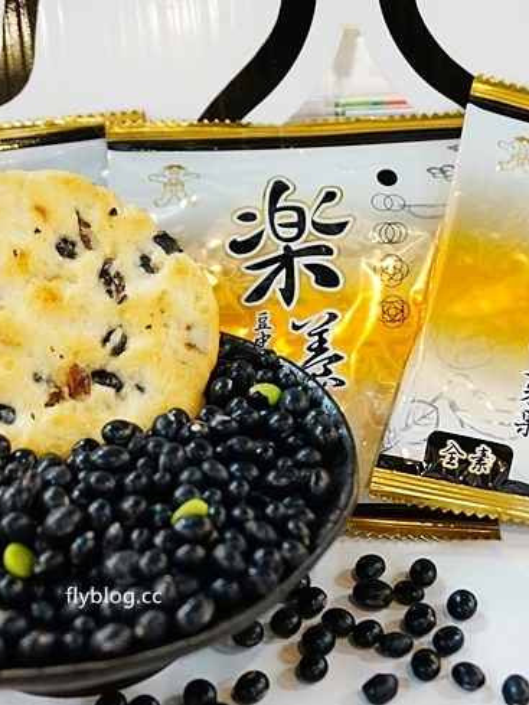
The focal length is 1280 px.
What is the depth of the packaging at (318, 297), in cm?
39.1
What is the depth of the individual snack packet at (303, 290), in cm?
39.1
